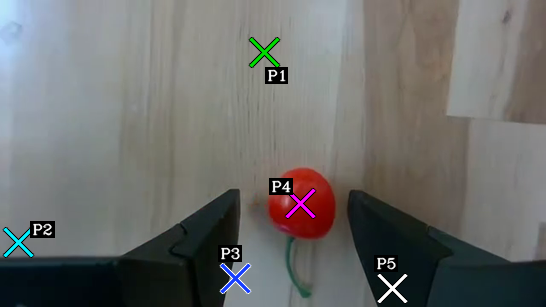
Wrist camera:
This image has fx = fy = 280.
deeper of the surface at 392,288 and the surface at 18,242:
the surface at 18,242
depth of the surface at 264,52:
4.3 inches
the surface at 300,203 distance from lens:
3.8 inches
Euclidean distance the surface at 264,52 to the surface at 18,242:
5.1 inches
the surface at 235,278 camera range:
4.5 inches
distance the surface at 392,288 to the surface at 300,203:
1.5 inches
